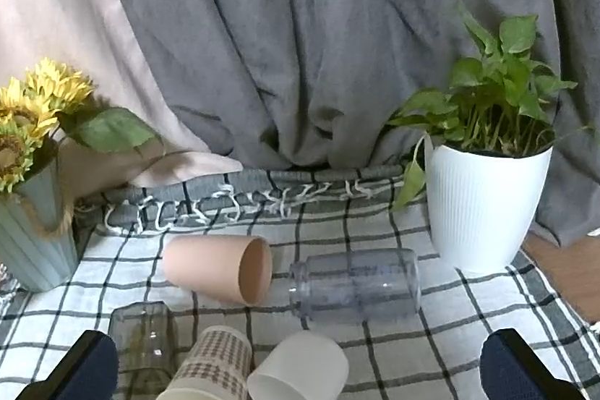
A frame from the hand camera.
### Numbering the items starting from the image's left edge, which gets number 1, the patterned paper cup at <205, 390> or the white cup at <301, 380>?
the patterned paper cup

### With depth measured from the camera, does `depth(the patterned paper cup at <205, 390>) > depth(the sunflower vase)` hold?
no

### Cropping slivers off the image's lower edge, which object is lost sooner, the sunflower vase or the smoky square cup at <145, 351>?
the smoky square cup

### If someone accidentally deleted half the image and the part of the white plant pot at <483, 202> survived, which half went, right or left?
left

### If the image were spun a whole turn in its own plane, would the patterned paper cup at <205, 390> lie to the left or right of the sunflower vase?
right

